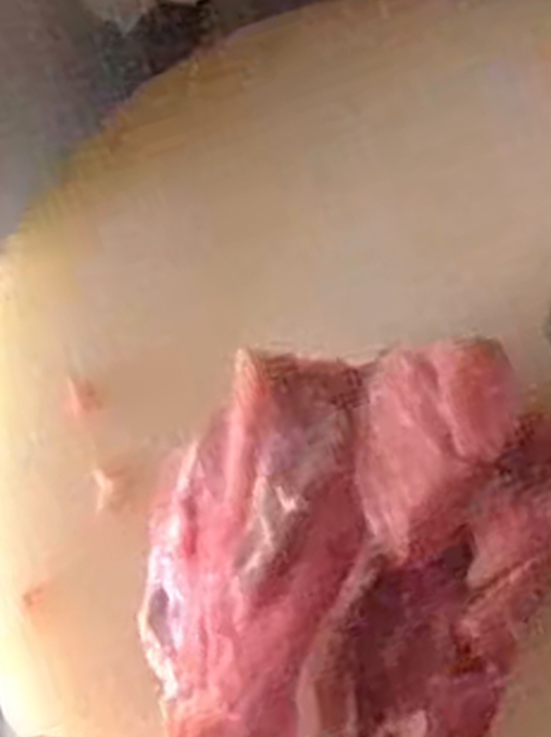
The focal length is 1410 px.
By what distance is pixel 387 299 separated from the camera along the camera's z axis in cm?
65.4

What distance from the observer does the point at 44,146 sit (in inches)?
29.00

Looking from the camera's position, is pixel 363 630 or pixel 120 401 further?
pixel 120 401

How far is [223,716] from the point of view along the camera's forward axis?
1.649ft

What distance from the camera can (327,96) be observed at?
0.657 metres

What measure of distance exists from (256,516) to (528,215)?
0.723ft

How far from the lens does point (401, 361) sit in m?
0.544

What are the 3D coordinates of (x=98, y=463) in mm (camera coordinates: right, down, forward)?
(-75, 41, 613)

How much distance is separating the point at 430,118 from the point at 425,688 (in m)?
0.273

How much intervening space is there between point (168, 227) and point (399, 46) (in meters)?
0.137

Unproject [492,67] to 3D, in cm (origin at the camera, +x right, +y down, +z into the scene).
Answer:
(10.1, -14.0, 65.3)

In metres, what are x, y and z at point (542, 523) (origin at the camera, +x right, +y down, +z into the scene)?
(0.104, 0.061, 0.542)

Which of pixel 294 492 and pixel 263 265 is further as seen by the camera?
pixel 263 265

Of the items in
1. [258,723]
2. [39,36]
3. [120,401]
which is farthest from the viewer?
[39,36]

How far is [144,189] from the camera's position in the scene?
64.5 cm

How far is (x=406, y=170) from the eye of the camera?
656 mm

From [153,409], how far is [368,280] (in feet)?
0.382

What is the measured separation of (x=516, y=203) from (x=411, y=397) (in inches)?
6.20

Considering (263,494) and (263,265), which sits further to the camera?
(263,265)

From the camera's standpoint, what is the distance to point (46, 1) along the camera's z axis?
0.716 meters

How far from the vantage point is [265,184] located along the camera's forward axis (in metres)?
0.653

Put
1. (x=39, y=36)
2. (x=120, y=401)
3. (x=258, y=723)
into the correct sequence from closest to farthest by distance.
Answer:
1. (x=258, y=723)
2. (x=120, y=401)
3. (x=39, y=36)

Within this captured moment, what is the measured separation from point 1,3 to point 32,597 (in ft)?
0.984
